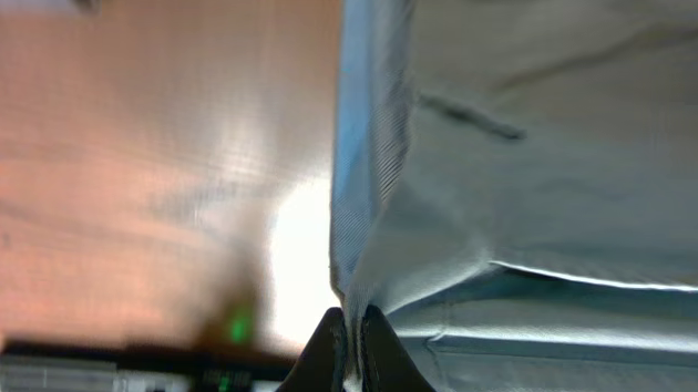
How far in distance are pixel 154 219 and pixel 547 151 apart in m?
0.31

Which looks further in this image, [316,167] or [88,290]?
[88,290]

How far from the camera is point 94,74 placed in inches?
9.55

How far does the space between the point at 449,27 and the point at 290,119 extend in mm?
124

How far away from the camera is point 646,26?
0.707ft

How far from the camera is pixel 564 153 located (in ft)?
0.82

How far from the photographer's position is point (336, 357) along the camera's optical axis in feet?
0.23

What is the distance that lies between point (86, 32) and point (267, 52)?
0.11m

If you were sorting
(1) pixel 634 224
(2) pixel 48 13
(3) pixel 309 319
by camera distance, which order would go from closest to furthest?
(2) pixel 48 13
(1) pixel 634 224
(3) pixel 309 319

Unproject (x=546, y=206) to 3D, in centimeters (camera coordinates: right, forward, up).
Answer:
(14.5, 26.1, -0.8)

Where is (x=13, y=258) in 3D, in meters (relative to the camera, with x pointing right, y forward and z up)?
(-0.280, 0.301, -0.052)

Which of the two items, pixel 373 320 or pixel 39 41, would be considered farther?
pixel 39 41

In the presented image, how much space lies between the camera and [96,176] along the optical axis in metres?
0.28

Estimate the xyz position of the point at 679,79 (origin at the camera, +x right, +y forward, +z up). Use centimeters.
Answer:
(21.8, 23.3, 7.7)

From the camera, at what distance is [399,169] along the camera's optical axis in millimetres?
241

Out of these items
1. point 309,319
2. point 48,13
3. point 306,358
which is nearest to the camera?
point 306,358

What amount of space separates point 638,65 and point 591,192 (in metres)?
0.09

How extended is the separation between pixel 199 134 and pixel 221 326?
0.634ft

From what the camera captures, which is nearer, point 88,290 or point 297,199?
point 297,199

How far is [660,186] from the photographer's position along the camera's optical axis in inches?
10.31

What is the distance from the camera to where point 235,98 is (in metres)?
0.26

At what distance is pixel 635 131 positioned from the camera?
9.69 inches

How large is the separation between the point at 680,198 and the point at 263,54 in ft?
1.06
